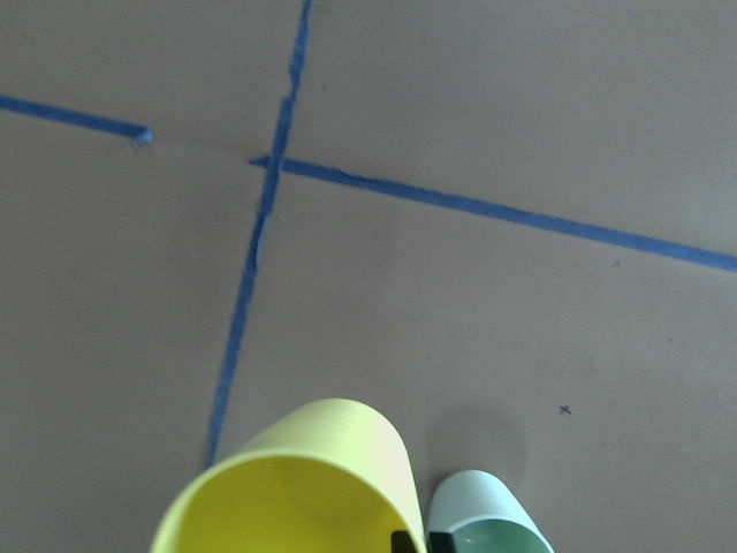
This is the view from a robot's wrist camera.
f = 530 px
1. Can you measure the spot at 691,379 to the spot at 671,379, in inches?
0.5 inches
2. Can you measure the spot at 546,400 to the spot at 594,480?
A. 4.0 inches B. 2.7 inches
B. 2.7 inches
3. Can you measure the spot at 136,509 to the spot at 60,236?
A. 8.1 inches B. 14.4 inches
A. 8.1 inches
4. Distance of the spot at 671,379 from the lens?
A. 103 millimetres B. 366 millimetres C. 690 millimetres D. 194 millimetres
B. 366 millimetres
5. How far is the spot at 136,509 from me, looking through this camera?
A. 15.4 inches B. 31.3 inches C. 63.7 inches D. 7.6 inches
A. 15.4 inches
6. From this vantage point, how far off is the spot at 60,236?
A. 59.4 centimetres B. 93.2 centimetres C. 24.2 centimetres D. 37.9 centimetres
D. 37.9 centimetres
